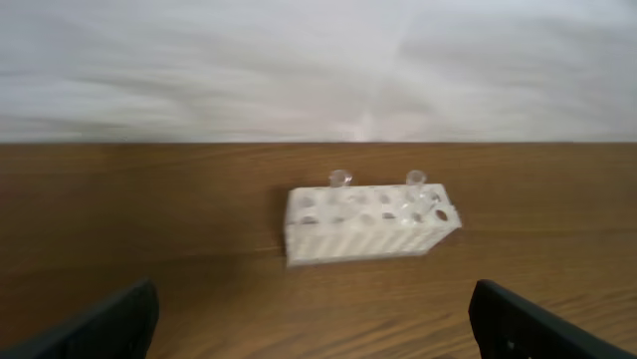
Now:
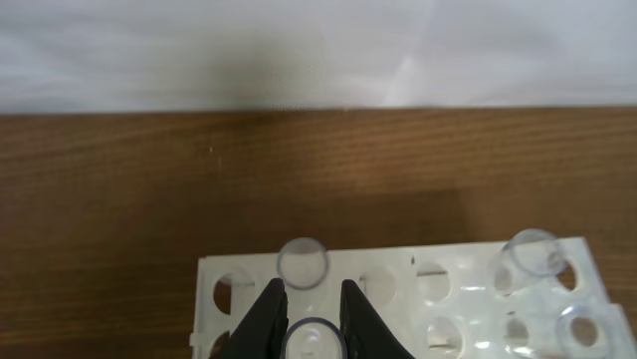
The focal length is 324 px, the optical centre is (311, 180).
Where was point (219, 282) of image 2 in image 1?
[297, 201]
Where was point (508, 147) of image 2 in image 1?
[421, 162]
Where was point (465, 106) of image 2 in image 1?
[398, 141]
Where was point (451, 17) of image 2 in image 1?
[385, 96]
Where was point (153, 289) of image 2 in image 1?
[242, 231]
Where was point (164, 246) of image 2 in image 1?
[244, 210]
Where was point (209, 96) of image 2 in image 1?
[261, 133]
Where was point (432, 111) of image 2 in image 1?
[380, 143]
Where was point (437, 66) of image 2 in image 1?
[381, 119]
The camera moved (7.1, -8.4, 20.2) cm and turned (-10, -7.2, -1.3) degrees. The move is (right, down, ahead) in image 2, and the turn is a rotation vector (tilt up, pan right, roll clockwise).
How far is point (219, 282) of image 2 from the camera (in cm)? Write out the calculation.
In image 1: (297, 201)
Lens distortion: small
Corrected for the turn = (297, 201) rotated by (10, 7.2, 1.3) degrees = (338, 144)
Parallax in y = 144 - 282 = -138 px
Pixels from centre = 144 - 180 = -36 px
Depth = (focal length * move down - pixels from centre * move ahead) / parallax = (324 * (-8.4) - (-36) * 20.2) / (-138) = (-2721.6 - (-727.2)) / (-138) = -1994.4 / (-138) = 14.5 cm
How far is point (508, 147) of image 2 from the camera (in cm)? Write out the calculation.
In image 1: (421, 162)
Lens distortion: small
Corrected for the turn = (421, 162) rotated by (10, 7.2, 1.3) degrees = (473, 105)
Parallax in y = 105 - 147 = -42 px
Pixels from centre = 105 - 180 = -75 px
Depth = (focal length * move down - pixels from centre * move ahead) / parallax = (324 * (-8.4) - (-75) * 20.2) / (-42) = (-2721.6 - (-1515)) / (-42) = -1206.6 / (-42) = 28.7 cm
